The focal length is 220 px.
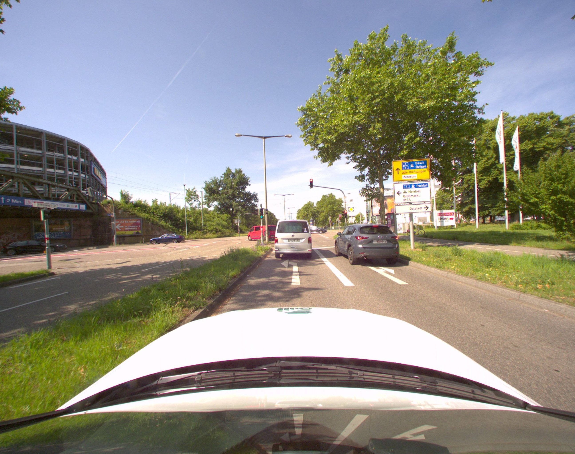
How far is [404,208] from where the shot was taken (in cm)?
1178

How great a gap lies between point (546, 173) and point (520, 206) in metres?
2.40

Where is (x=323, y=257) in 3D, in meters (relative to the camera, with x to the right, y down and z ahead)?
(1.58, 1.56, 10.55)

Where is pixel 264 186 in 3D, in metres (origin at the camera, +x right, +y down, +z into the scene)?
(-2.50, -3.65, 20.33)

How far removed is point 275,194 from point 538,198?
48036mm

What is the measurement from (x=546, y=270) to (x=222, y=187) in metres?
72.0

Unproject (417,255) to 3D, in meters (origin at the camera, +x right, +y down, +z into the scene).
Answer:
(5.41, 1.28, 9.23)

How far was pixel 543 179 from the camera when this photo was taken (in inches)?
491

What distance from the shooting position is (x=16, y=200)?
23.6m

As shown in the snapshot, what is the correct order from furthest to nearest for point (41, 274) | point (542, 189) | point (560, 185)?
point (542, 189), point (560, 185), point (41, 274)

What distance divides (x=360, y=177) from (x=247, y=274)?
1231cm

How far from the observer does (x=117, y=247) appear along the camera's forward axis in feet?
89.4

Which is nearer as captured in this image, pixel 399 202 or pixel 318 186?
pixel 399 202

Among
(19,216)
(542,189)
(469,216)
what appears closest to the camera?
(542,189)

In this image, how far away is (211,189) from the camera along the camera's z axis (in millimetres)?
66679

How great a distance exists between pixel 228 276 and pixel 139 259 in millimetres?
11745

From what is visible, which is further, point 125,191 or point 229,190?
point 229,190

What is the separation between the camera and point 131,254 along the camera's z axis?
60.4 ft

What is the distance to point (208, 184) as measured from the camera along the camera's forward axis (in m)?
67.3

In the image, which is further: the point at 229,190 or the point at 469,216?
the point at 229,190

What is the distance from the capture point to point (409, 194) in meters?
11.7

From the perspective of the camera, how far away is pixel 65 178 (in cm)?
5922

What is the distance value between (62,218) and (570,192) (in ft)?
174
